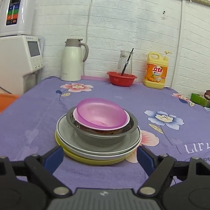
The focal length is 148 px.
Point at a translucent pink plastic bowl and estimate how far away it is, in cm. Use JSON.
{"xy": [100, 113], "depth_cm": 32.6}
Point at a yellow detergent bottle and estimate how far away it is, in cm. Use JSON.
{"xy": [157, 71], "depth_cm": 88.8}
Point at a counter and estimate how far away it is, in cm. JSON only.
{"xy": [189, 127], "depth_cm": 43.8}
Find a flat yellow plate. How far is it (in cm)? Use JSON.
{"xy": [92, 161], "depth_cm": 24.3}
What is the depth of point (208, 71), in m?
1.02
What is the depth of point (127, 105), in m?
0.56
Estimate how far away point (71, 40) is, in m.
0.77
